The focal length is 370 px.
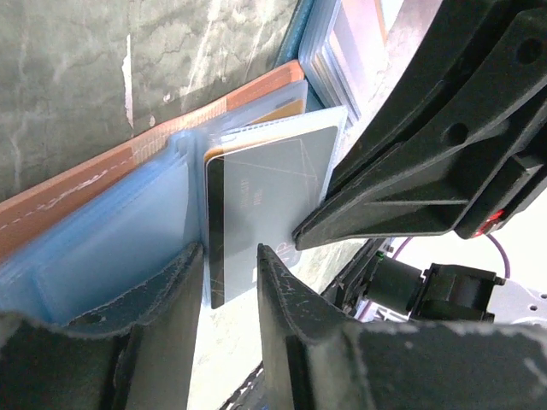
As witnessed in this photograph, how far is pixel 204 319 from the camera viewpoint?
0.179 m

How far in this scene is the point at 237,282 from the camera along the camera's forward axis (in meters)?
0.168

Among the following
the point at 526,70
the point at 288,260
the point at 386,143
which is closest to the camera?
the point at 526,70

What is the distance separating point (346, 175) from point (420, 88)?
0.045 metres

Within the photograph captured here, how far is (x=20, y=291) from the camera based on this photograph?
0.085 m

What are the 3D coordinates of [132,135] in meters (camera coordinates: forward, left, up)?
(0.108, 0.042, 0.021)

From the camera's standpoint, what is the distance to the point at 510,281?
405mm

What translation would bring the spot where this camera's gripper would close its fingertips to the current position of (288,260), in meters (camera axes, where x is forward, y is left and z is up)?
(0.038, -0.025, -0.010)

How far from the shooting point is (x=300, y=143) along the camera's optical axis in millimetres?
141

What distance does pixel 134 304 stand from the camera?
0.269 feet

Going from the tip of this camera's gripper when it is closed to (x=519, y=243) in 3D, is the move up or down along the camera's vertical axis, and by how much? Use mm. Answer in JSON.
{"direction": "down", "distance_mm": 48}

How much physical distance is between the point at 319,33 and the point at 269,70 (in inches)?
1.01

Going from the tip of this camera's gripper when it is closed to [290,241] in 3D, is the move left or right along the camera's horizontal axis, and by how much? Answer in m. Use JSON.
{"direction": "right", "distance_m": 0.026}

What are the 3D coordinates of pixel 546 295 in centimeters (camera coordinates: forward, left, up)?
(38.3, -26.9, -8.9)

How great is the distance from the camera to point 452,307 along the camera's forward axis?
0.412 metres

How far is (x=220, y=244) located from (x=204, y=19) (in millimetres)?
82

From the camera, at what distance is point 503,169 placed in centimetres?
16.1

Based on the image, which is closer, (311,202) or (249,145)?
(249,145)

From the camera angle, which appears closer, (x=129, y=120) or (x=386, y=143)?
(x=129, y=120)

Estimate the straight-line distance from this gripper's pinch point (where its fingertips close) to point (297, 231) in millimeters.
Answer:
38

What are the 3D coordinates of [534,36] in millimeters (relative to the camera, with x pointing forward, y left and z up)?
(123, -83, 54)

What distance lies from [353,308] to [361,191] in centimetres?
33.9

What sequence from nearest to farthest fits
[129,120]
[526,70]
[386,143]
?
[129,120], [526,70], [386,143]

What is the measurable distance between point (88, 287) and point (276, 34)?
0.401 feet

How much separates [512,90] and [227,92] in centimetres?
9.8

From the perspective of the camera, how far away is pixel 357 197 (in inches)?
6.43
